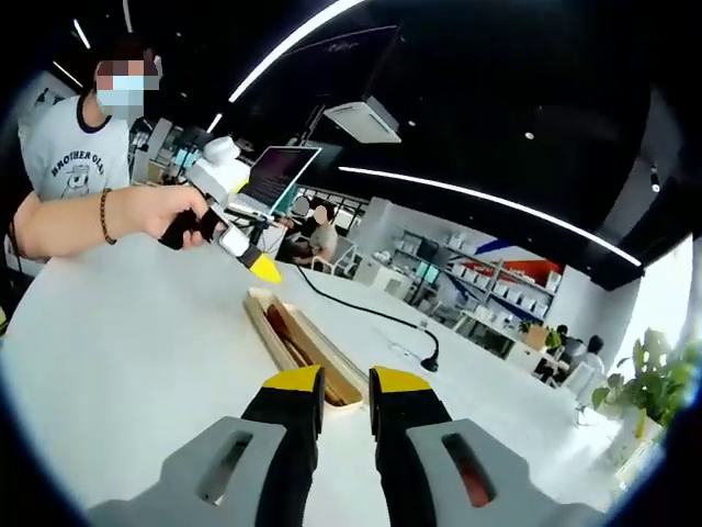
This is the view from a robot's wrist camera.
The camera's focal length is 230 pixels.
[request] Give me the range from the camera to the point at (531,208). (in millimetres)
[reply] 2661 millimetres
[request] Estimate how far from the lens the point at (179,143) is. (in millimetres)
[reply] 2777 millimetres
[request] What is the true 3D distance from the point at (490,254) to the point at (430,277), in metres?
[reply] 1.973 metres
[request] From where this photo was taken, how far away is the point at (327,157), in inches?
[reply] 70.4 inches
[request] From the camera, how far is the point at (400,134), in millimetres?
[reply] 3186 millimetres
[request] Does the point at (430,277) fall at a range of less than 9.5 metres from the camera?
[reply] Yes
